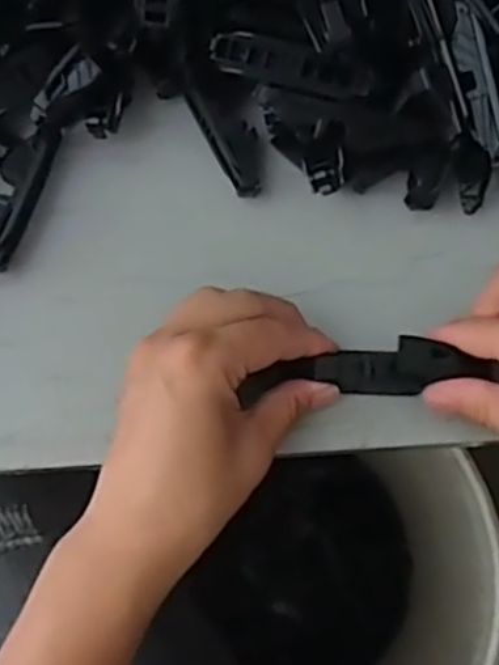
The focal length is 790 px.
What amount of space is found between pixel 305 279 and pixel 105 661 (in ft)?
0.61

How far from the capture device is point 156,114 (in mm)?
390

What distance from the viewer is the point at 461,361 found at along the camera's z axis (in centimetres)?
33.6

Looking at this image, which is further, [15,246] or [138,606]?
[15,246]

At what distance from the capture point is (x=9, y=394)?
0.36 m

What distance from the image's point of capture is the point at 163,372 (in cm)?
29.8

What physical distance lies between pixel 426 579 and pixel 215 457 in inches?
22.95

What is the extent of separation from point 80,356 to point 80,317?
1.9 centimetres

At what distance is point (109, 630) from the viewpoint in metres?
0.28

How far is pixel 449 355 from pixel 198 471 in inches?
4.71

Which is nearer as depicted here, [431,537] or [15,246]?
[15,246]

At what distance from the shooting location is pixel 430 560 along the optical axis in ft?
2.65

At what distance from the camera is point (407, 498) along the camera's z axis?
2.707 ft

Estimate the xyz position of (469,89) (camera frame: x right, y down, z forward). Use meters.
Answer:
(0.099, -0.110, 0.356)

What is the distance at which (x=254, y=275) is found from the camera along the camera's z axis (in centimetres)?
37.8

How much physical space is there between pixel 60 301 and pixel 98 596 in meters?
0.14

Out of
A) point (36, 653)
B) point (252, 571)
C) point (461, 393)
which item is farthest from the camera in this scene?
point (252, 571)

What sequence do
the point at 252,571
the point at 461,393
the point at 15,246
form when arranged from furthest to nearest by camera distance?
1. the point at 252,571
2. the point at 15,246
3. the point at 461,393

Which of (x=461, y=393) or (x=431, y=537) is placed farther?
(x=431, y=537)

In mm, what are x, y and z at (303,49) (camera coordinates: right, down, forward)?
(24, -129, 356)

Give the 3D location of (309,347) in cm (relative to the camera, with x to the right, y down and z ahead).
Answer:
(2.5, 0.6, 33.6)

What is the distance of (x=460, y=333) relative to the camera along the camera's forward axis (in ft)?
1.09

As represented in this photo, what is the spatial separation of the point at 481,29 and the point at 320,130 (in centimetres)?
8.4
